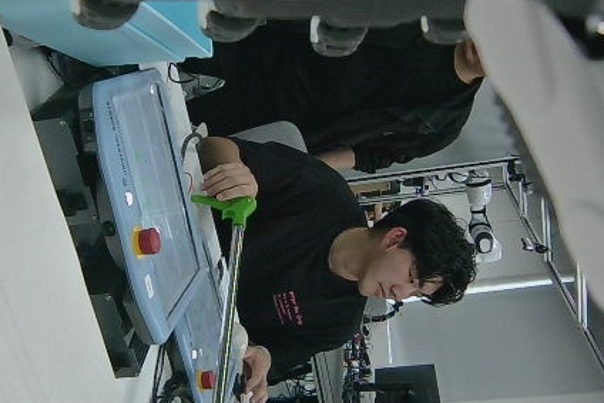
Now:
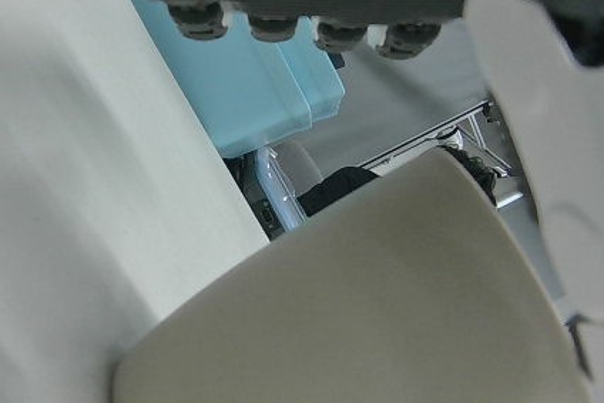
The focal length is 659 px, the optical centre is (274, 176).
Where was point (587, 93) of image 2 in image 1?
moved
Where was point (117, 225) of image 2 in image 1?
out of view
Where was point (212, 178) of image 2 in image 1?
out of view
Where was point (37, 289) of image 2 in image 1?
out of view
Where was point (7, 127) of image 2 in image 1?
out of view
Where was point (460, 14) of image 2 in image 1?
on the gripper
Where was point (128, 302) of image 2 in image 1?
out of view
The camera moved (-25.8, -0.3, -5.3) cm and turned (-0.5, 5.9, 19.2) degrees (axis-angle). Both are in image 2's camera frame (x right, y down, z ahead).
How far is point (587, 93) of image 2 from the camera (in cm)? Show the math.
In image 1: it moved, so can't triangulate
Depth by eye ≈ 7.4 cm
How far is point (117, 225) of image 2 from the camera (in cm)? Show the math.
In image 1: out of view, so can't triangulate
Depth by eye ≈ 22.3 cm
